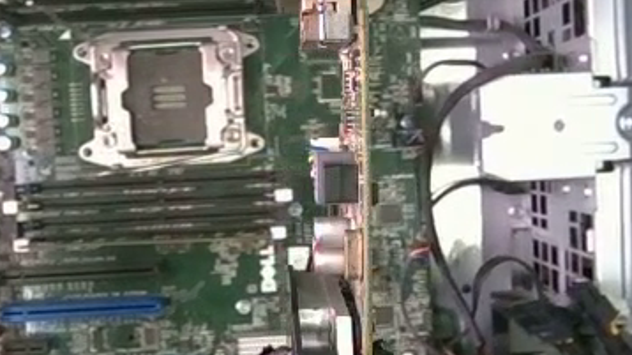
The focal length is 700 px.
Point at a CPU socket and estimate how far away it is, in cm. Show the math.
Location: (166, 87)
Edge pixels: (92, 101), (242, 95)
Span in the image = √((242 − 92)² + (101 − 95)²) = 150 px
True span ≈ 8.3 cm
Distance from the camera = focal length × true span / span in the image = 700 × 8.3 / 150 = 38.7 cm
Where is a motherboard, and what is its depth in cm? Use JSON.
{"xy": [108, 149], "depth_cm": 38.9}
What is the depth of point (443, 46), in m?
0.41
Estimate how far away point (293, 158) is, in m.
0.40
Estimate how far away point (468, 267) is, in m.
0.41
